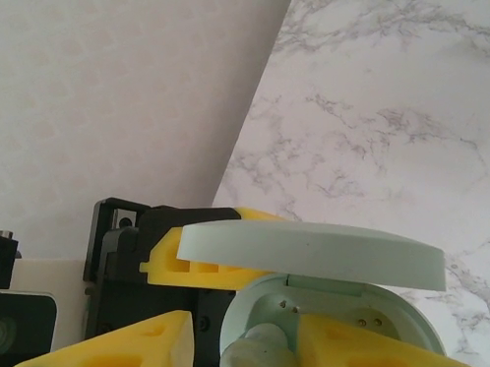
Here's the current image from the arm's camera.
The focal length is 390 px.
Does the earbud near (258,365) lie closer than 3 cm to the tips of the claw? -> Yes
